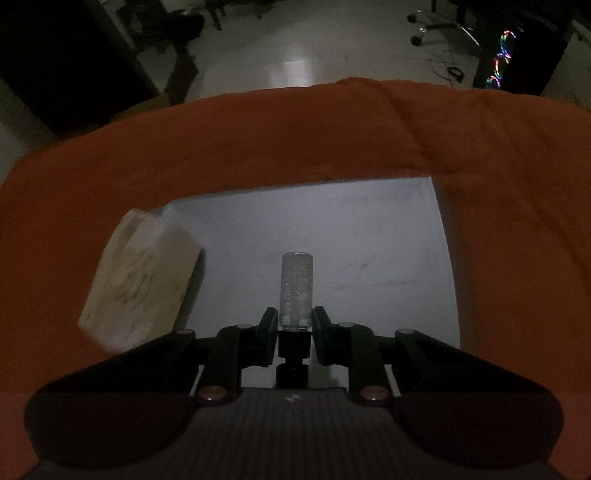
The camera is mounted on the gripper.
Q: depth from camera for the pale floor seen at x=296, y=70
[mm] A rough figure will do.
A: Roughly 1171 mm.
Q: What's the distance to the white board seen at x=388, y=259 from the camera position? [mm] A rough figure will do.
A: 279 mm from the camera.
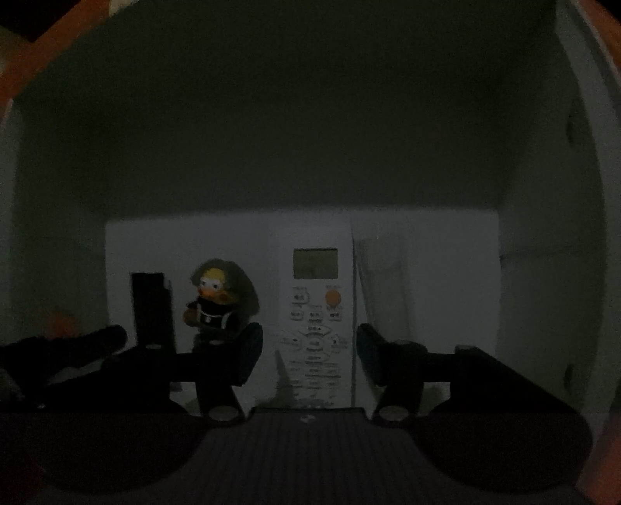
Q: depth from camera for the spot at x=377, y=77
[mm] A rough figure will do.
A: Roughly 178 mm.
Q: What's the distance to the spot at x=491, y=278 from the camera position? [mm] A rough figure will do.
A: 174 mm from the camera.
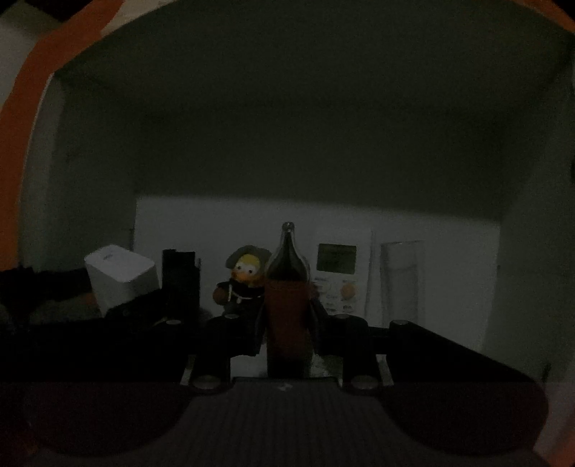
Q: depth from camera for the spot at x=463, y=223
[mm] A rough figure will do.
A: Roughly 172 mm.
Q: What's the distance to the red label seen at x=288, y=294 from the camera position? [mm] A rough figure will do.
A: 125 mm from the camera.
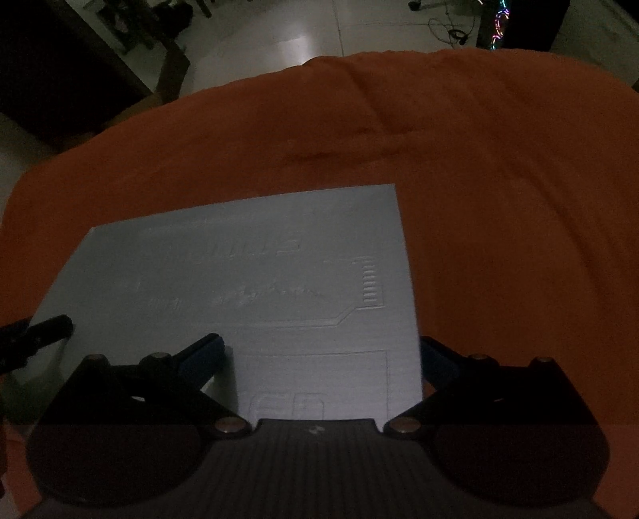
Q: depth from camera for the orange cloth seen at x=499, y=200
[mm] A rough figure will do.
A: Roughly 312 mm.
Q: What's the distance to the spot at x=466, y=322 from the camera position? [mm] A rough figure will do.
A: 293 mm from the camera.
